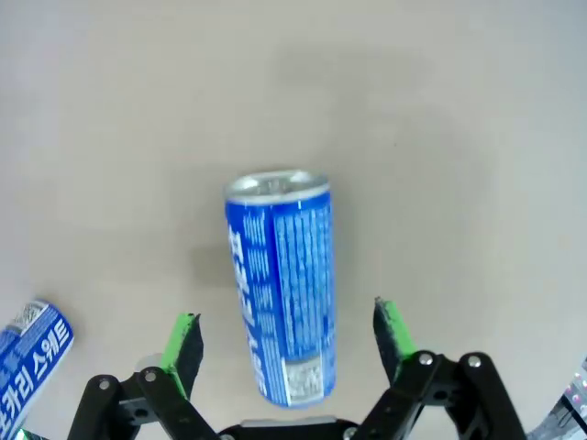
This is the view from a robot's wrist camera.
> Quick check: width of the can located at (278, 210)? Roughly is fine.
50mm
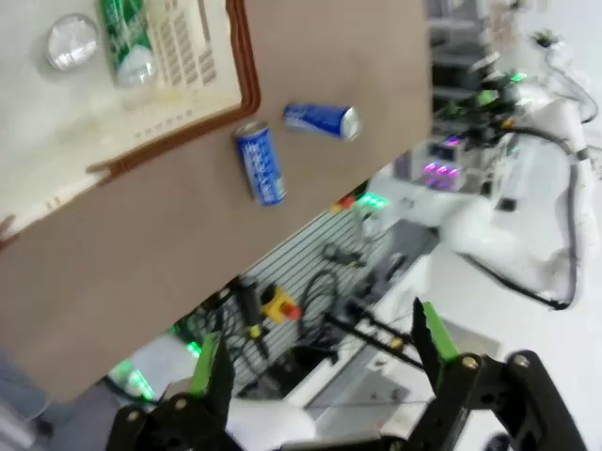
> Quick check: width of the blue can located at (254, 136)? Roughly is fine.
52mm
